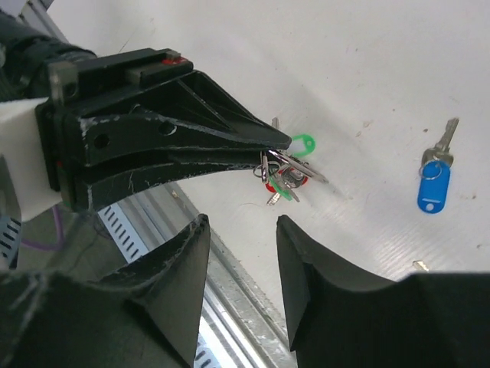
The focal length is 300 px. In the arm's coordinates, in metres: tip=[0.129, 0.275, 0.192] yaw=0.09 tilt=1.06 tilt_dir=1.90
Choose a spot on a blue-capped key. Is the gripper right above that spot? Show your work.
Blue-capped key: at (436, 172)
Where the gripper would land: (310, 223)
Offset right in the image ~ 0.117 m
Offset up in the image ~ 0.047 m
Image right, in the arm's axes = (cos(yaw), sin(yaw)) = (cos(0.09), sin(0.09)) = (0.996, 0.090)
Image up, in the arm's axes = (-sin(yaw), cos(yaw)) = (-0.090, 0.996)
Move = offset right * image right + offset up * image up = 0.117 * (0.996, 0.090) + 0.047 * (-0.090, 0.996) = (0.112, 0.057) m
Target = tip + move = (0.129, 0.275) + (0.112, 0.057) = (0.241, 0.332) m
Distance to move = sqrt(0.112**2 + 0.057**2) = 0.126 m
Lined up (within 0.02 m)? 0.126 >= 0.02, so no
